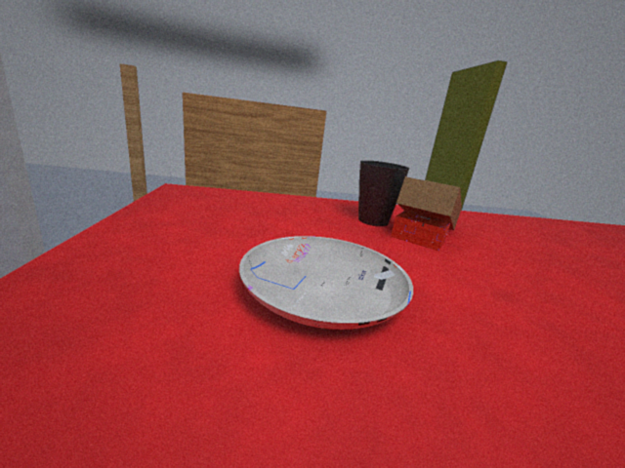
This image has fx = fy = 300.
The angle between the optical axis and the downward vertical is 69 degrees.
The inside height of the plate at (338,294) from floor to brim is 0.7 inches.
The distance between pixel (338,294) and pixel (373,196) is 11.1 inches.
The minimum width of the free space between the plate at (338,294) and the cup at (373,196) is 6.6 inches.
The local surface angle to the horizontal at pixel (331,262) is 0 degrees.
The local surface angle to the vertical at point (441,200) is 22 degrees.
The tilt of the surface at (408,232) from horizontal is 90 degrees.
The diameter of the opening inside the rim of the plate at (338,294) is 7.2 inches.
